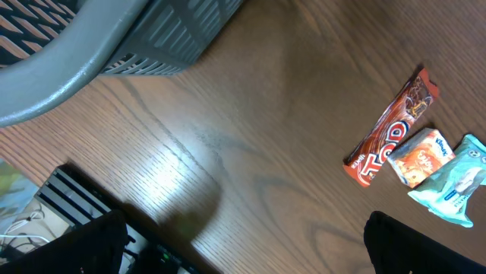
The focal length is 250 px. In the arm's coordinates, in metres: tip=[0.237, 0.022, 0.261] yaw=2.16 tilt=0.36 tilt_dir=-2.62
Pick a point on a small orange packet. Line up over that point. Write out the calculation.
Small orange packet: pixel (418, 159)
Going straight down, the gripper lands at: (239, 142)
Gap right in the image ≈ 0.244 m
Gap up in the image ≈ -0.016 m
Image right, in the arm's axes = (cos(yaw), sin(yaw)) = (cos(2.16), sin(2.16)) = (-0.556, 0.831)
Image up, in the arm's axes = (-sin(yaw), cos(yaw)) = (-0.831, -0.556)
Move = gap right × image right + gap up × image up = 0.244 × (-0.556, 0.831) + (-0.016) × (-0.831, -0.556) = (-0.122, 0.212) m
New position = tip + move = (0.237, 0.022) + (-0.122, 0.212) = (0.115, 0.234) m
Distance to move = √((-0.122)² + 0.212²) = 0.245 m
Already lined up (within 0.02 m)? 0.245 ≥ 0.02, so no
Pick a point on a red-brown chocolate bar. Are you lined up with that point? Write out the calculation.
Red-brown chocolate bar: pixel (418, 95)
Going straight down, the gripper lands at: (239, 142)
Gap right in the image ≈ 0.244 m
Gap up in the image ≈ 0.070 m
Image right, in the arm's axes = (cos(yaw), sin(yaw)) = (cos(2.16), sin(2.16)) = (-0.556, 0.831)
Image up, in the arm's axes = (-sin(yaw), cos(yaw)) = (-0.831, -0.556)
Move = gap right × image right + gap up × image up = 0.244 × (-0.556, 0.831) + 0.070 × (-0.831, -0.556) = (-0.194, 0.164) m
New position = tip + move = (0.237, 0.022) + (-0.194, 0.164) = (0.043, 0.186) m
Distance to move = √((-0.194)² + 0.164²) = 0.254 m
Lined up (within 0.02 m)? 0.254 ≥ 0.02, so no
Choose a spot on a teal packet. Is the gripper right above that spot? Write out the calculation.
Teal packet: pixel (444, 191)
Going straight down, the gripper lands at: (239, 142)
Gap right in the image ≈ 0.283 m
Gap up in the image ≈ -0.061 m
Image right, in the arm's axes = (cos(yaw), sin(yaw)) = (cos(2.16), sin(2.16)) = (-0.556, 0.831)
Image up, in the arm's axes = (-sin(yaw), cos(yaw)) = (-0.831, -0.556)
Move = gap right × image right + gap up × image up = 0.283 × (-0.556, 0.831) + (-0.061) × (-0.831, -0.556) = (-0.107, 0.269) m
New position = tip + move = (0.237, 0.022) + (-0.107, 0.269) = (0.130, 0.291) m
Distance to move = √((-0.107)² + 0.269²) = 0.289 m
Lined up (within 0.02 m)? 0.289 ≥ 0.02, so no
